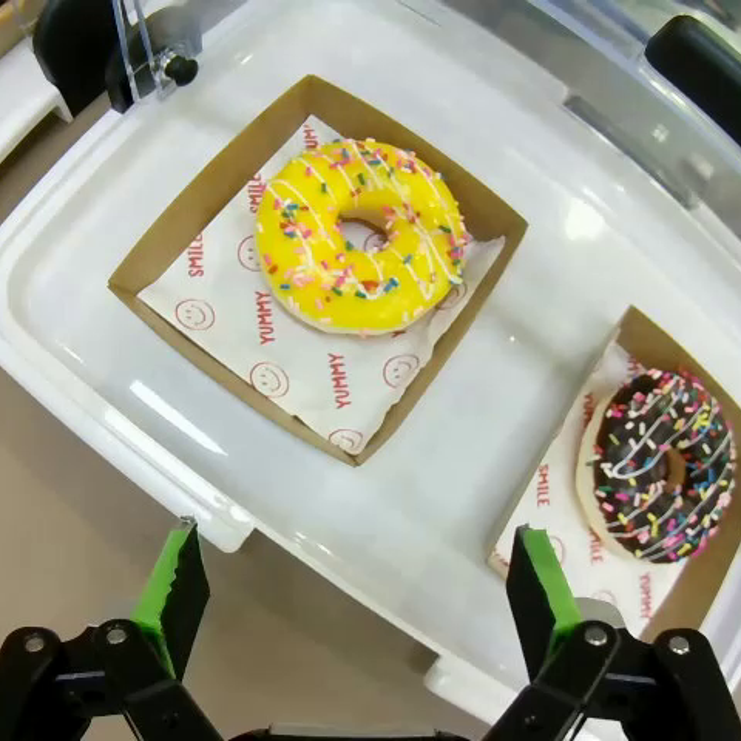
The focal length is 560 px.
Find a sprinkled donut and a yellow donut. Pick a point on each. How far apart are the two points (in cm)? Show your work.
Sprinkled donut: at (655, 479), depth: about 21.9 cm
Yellow donut: at (338, 286), depth: about 22.4 cm
Offset across the image: about 16.4 cm
Depth offset = 22.4 - 21.9 = 0.5 cm
Total distance = sqrt(offset across the image^2 + depth offset^2) = sqrt(16.4^2 + 0.5^2) = 16.4 cm
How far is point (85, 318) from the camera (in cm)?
23.9
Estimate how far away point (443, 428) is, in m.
0.252
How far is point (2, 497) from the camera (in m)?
0.232
